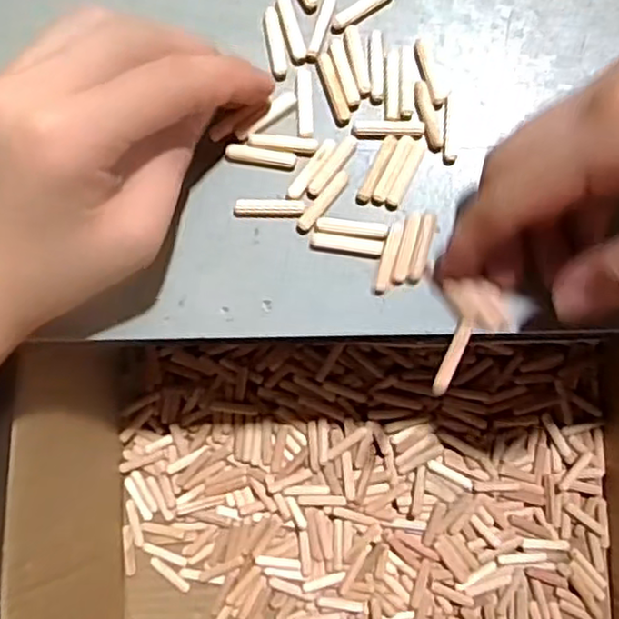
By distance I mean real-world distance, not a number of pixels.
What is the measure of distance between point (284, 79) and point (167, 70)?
2.76 inches

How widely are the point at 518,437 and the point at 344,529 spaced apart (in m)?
0.12

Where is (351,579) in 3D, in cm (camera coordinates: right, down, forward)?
(2.5, 16.3, 42.5)

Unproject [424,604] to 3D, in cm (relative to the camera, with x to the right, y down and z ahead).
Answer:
(7.0, 17.9, 42.8)

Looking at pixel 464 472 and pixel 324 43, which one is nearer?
pixel 324 43

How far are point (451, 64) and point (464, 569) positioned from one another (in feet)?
0.97

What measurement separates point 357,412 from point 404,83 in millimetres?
207

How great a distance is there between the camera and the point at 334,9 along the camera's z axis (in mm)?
302

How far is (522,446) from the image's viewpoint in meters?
0.44

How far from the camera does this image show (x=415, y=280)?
0.963 feet

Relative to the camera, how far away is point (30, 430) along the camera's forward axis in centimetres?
35.1

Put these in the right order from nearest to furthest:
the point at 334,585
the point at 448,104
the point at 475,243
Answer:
1. the point at 475,243
2. the point at 448,104
3. the point at 334,585

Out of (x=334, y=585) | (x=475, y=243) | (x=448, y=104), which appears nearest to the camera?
(x=475, y=243)

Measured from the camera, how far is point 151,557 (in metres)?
0.44

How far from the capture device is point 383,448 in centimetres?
42.7

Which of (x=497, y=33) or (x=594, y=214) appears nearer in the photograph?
(x=594, y=214)

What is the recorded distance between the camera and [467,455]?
42.7 cm

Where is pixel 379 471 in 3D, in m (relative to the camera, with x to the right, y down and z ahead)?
(0.042, 0.098, 0.427)

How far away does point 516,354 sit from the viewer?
437 mm

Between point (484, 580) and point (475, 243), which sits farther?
point (484, 580)

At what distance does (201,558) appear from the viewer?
43.8cm

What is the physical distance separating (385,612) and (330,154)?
282mm

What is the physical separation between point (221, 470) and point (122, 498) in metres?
0.07
